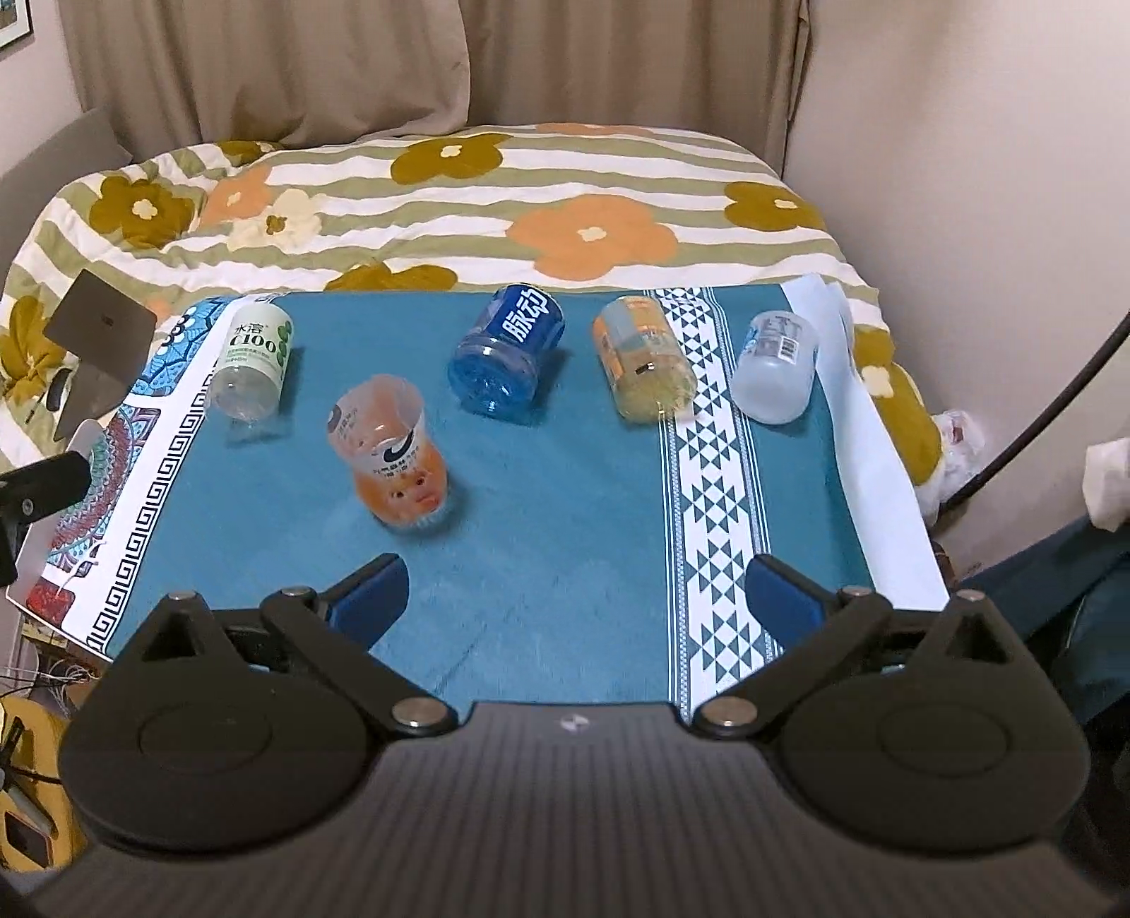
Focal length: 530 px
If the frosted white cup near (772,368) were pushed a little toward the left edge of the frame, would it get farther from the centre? no
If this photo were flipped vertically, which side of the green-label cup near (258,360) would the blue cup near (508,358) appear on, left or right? right
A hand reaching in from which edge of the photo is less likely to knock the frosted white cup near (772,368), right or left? left
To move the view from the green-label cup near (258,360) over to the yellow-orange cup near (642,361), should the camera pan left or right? right
